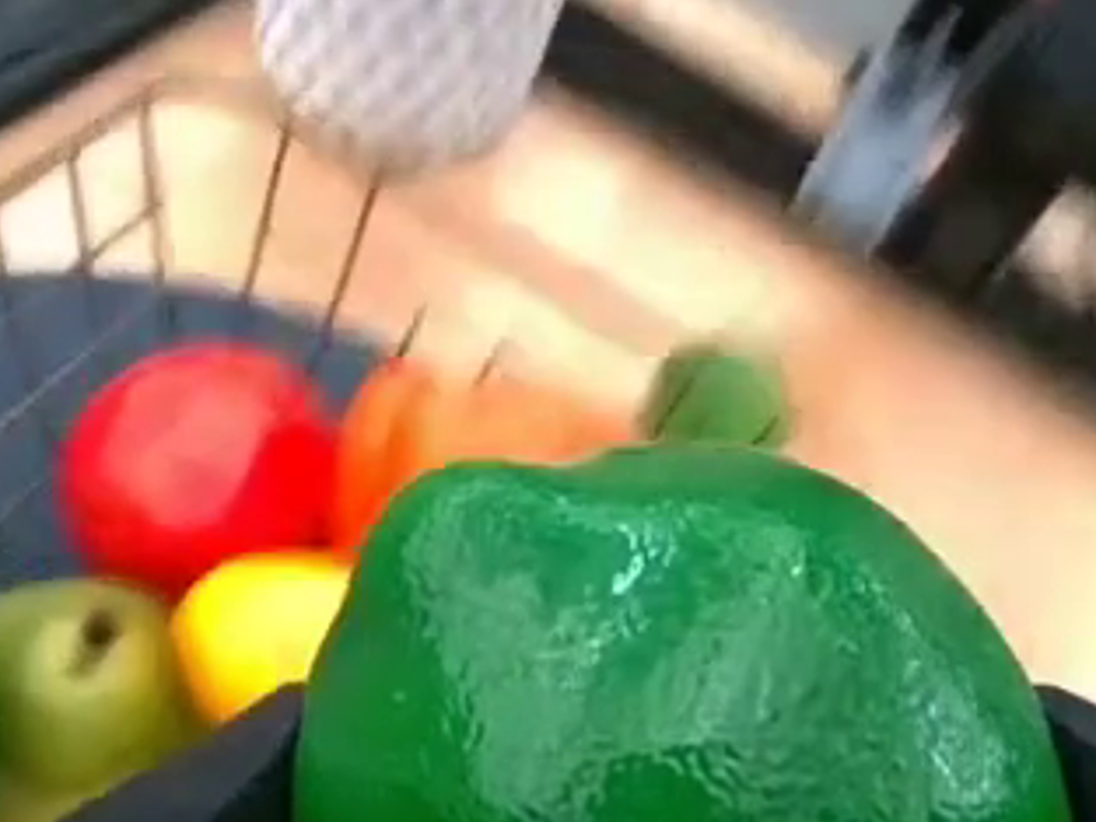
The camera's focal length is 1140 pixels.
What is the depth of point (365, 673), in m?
0.084
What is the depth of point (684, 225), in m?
0.556
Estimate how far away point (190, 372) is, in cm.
30.4
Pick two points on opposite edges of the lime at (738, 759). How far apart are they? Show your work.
Physical size ≈ 5.7 cm
Opposite edges: (295, 759), (1055, 759)
Size in the image = 1055 − 295 = 760 px
